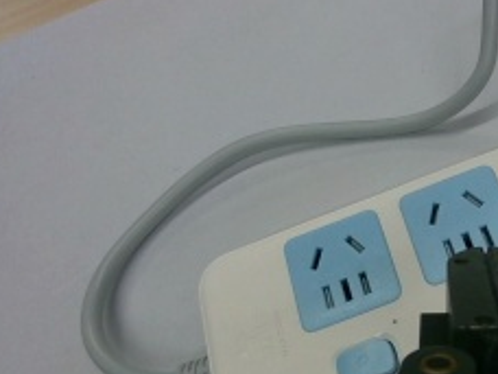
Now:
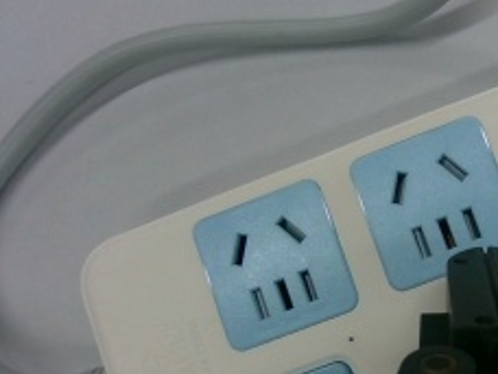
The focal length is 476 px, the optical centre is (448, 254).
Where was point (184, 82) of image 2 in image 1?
[281, 164]
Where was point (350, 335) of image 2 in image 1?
[394, 318]
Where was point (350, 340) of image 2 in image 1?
[394, 322]
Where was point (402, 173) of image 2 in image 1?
[437, 204]
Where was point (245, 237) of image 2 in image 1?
[321, 250]
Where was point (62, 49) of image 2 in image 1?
[201, 147]
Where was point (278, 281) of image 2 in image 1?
[342, 280]
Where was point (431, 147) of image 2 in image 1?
[457, 186]
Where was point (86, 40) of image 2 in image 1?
[217, 140]
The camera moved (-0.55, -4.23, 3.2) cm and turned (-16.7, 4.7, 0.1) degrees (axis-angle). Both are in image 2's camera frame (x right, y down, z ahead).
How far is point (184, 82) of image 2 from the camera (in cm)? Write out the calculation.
Same point in image 1: (281, 164)
Lens distortion: small
Corrected for the turn = (281, 164) rotated by (16.7, -4.7, -0.1) degrees = (214, 1)
Disparity in y = 1 − 82 = -81 px
Pixels from centre = 1 − 254 = -253 px
Depth = (focal length × move down − pixels from centre × move ahead) / disparity = (476 × (-4.23) − (-253) × 3.2) / (-81) = (-2013.48 − (-809.6)) / (-81) = -1203.88 / (-81) = 14.9 cm
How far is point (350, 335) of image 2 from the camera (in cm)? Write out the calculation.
Same point in image 1: (394, 318)
Lens distortion: small
Corrected for the turn = (394, 318) rotated by (16.7, -4.7, -0.1) degrees = (353, 178)
Disparity in y = 178 − 335 = -157 px
Pixels from centre = 178 − 254 = -76 px
Depth = (focal length × move down − pixels from centre × move ahead) / disparity = (476 × (-4.23) − (-76) × 3.2) / (-157) = (-2013.48 − (-243.2)) / (-157) = -1770.28 / (-157) = 11.3 cm
